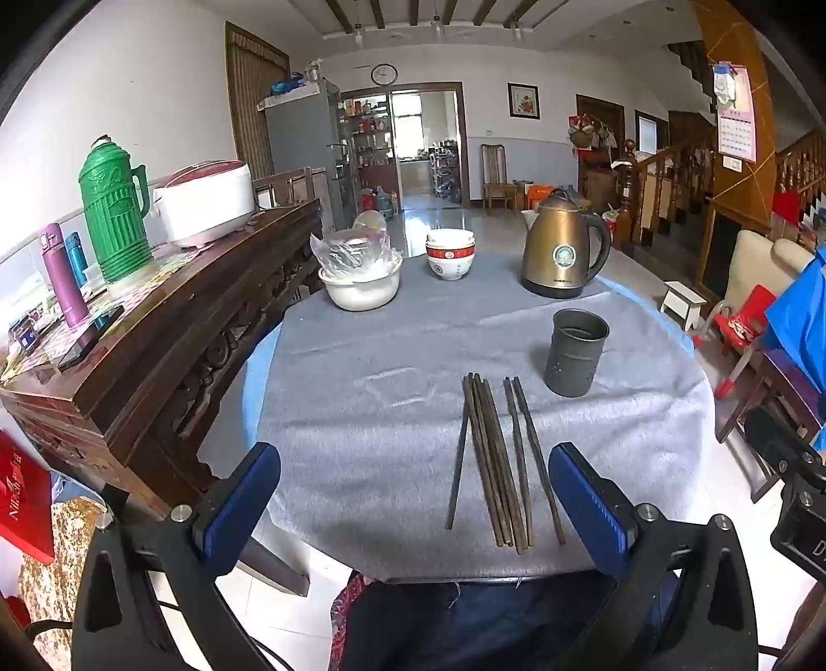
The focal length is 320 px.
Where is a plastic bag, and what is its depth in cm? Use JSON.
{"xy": [354, 255], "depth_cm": 58.5}
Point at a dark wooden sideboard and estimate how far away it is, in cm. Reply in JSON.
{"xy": [156, 406], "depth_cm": 31.4}
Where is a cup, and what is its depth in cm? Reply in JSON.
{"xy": [572, 360], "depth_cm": 37.4}
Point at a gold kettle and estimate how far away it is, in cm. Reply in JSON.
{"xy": [557, 245], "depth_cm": 58.6}
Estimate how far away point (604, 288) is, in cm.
66.7
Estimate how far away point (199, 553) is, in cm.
5.5
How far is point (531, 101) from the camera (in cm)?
332.5
